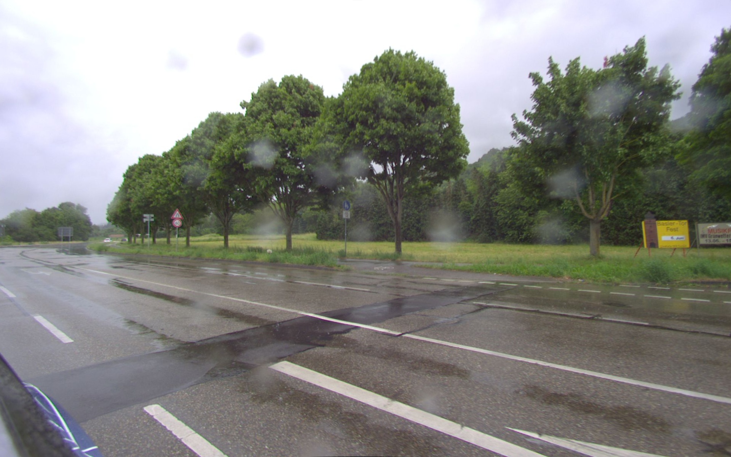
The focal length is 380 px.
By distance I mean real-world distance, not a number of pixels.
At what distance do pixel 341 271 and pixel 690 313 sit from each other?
37.7ft

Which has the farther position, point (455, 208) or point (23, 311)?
point (455, 208)

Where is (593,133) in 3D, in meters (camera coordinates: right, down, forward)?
(9.41, -3.68, 15.29)

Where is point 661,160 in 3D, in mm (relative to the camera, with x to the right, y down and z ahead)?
(12560, -2712, 15817)

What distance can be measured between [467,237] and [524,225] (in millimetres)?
9114

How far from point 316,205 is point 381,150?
34.2 ft

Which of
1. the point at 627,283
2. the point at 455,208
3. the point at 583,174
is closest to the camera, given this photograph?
the point at 627,283

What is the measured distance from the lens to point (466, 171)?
2046cm

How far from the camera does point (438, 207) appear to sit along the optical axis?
55774 millimetres

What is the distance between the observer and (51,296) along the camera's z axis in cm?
958

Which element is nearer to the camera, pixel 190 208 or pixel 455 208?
pixel 190 208

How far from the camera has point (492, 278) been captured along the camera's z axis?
1320cm

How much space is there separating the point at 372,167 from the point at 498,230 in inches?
1205

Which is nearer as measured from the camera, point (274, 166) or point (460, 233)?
point (274, 166)

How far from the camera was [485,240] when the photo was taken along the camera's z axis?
45.7 meters

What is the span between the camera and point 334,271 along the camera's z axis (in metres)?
16.0

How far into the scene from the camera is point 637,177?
17484 mm

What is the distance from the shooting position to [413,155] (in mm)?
18902

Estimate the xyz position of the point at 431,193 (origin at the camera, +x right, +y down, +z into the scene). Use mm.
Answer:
(4274, -1940, 22670)

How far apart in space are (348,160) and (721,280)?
14.1 m

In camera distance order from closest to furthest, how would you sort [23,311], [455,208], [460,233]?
1. [23,311]
2. [460,233]
3. [455,208]

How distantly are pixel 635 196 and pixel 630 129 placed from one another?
2.81 m

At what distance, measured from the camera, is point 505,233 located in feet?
145
